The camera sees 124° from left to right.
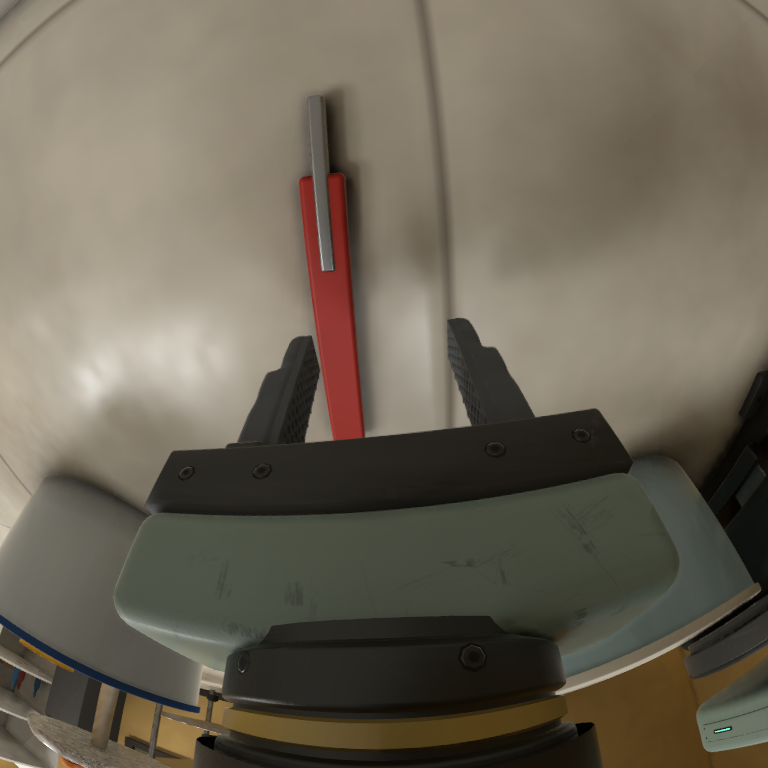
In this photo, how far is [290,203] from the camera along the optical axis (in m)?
0.160

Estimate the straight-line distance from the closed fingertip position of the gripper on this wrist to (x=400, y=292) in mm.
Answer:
44

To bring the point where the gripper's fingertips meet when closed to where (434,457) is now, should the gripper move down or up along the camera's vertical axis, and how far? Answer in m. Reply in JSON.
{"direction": "down", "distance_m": 0.033}

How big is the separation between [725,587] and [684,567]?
0.047 m

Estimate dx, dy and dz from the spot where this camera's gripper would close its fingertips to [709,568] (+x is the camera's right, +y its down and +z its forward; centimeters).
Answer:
(25.7, 16.3, 0.3)

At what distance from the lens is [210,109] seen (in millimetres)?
126

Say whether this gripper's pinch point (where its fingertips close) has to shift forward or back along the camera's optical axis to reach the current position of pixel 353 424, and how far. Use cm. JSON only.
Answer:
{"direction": "forward", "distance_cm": 6.5}

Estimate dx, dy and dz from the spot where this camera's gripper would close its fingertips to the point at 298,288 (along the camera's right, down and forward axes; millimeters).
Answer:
(-46, -35, 25)

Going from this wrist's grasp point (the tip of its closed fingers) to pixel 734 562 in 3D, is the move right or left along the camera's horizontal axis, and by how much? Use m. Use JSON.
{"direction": "right", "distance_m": 0.304}

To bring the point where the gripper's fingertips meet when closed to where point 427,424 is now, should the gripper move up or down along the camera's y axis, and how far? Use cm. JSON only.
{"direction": "down", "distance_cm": 4.6}

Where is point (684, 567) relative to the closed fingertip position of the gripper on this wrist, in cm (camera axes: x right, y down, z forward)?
(23.1, 15.8, 1.2)

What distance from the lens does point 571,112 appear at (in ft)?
0.423

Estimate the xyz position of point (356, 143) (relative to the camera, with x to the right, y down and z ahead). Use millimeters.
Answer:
(-13, -117, 144)

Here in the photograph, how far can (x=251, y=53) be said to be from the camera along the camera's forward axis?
0.111m

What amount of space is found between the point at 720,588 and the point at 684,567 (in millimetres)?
41

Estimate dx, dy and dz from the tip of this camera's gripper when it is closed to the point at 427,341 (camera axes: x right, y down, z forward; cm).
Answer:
(2.7, -0.7, 4.6)

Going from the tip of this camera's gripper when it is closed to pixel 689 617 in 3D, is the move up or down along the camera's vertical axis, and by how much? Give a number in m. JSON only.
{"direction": "down", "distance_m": 0.182}

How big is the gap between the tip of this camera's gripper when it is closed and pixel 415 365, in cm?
5.9

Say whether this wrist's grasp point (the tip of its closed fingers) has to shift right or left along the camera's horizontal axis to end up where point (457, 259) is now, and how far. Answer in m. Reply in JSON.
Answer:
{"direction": "right", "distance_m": 0.041}

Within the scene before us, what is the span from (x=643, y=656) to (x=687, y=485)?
18.9cm
